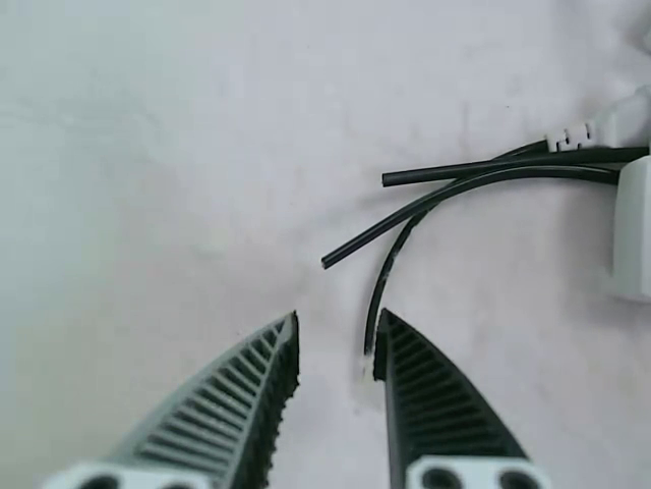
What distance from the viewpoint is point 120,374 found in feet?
0.616

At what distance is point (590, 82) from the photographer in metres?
0.176

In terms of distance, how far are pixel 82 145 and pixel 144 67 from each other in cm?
4.5

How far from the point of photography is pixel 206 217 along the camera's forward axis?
7.59 inches

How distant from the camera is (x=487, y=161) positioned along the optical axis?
0.171 meters

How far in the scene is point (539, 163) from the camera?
169 millimetres

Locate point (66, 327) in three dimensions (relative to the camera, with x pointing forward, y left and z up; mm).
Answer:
(195, 110, -34)

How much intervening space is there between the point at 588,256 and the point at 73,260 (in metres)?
0.207

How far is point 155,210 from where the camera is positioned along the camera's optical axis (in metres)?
0.197

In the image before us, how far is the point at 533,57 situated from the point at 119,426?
0.720ft

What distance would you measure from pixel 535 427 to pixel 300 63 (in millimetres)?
168

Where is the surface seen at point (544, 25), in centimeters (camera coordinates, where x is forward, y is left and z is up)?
(18.3, -8.6, 8.8)

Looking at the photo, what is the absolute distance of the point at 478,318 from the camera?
169 millimetres

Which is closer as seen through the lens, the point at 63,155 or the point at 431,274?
the point at 431,274

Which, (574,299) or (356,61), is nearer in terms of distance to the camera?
(574,299)

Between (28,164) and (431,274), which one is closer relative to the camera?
(431,274)

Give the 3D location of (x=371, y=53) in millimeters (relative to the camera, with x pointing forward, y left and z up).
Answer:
(193, -19, 81)

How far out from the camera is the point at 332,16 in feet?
0.653

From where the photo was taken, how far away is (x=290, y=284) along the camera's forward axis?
0.597 ft

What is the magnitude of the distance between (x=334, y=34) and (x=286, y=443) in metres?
0.167
